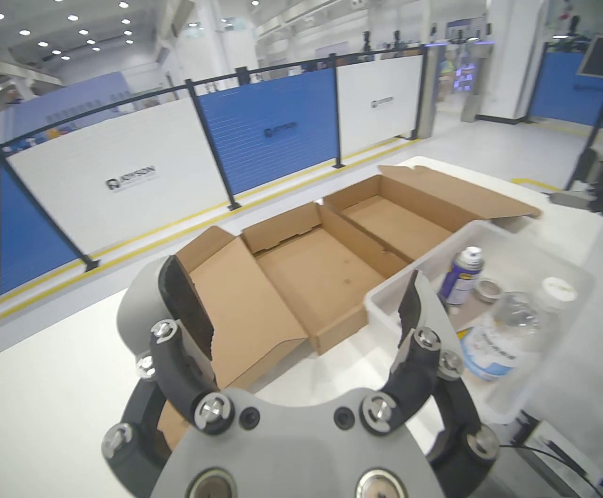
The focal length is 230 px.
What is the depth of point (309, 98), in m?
2.295
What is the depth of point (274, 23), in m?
3.103
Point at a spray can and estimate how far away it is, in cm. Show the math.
Pixel: (468, 263)
Edge pixels: (450, 269), (475, 281)
Size in pixels = sqrt((475 - 450)^2 + (281 - 269)^2) = 28 px
Actual size ≈ 4.1 cm
Depth = focal length * actual size / size in pixels = 230 * 4.1 / 28 = 33.7 cm
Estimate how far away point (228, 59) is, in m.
3.067
